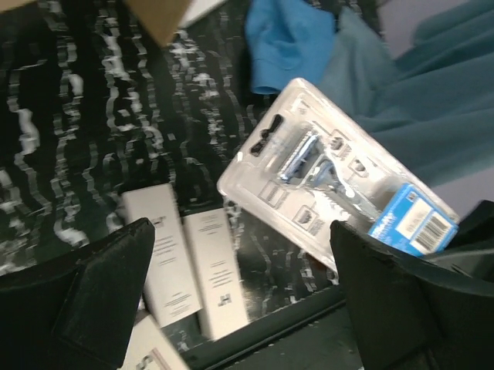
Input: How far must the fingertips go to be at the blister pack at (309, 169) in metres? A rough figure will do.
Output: 0.09 m
